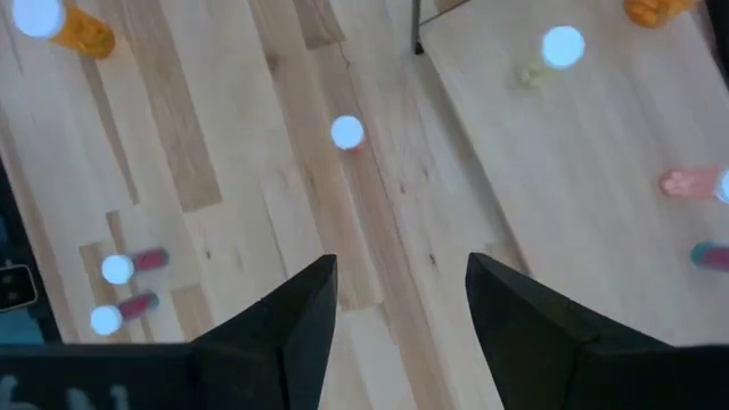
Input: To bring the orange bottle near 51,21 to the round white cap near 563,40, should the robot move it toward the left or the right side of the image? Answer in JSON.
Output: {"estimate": "right"}
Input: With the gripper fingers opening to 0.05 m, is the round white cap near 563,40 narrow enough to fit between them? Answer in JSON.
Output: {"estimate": true}
